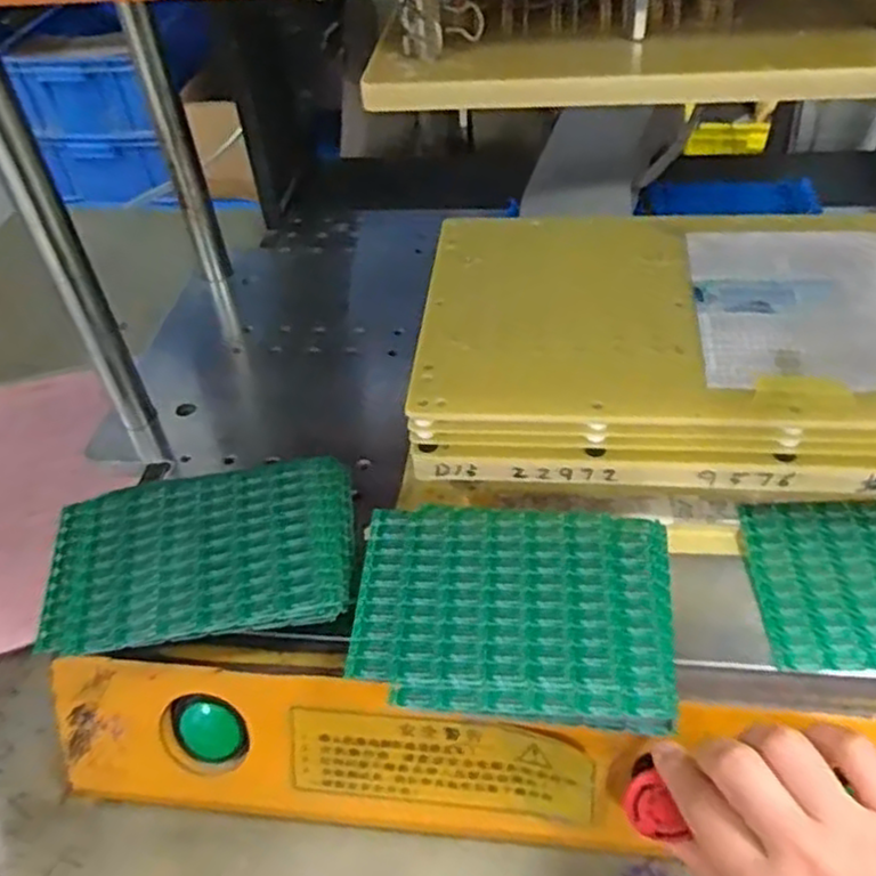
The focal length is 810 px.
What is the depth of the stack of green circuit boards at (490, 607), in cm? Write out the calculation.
Edge pixels: (357, 596), (672, 630)
True size: about 15.2 cm
Size in pixels = sqrt((672 - 357)^2 + (630 - 596)^2) = 317 px
Depth = focal length * true size / size in pixels = 810 * 15.2 / 317 = 38.8 cm
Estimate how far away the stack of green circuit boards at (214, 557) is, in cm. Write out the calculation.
Edge pixels: (48, 577), (354, 536)
True size: about 16.3 cm
Size in pixels = sqrt((354 - 48)^2 + (577 - 536)^2) = 309 px
Depth = focal length * true size / size in pixels = 810 * 16.3 / 309 = 42.7 cm
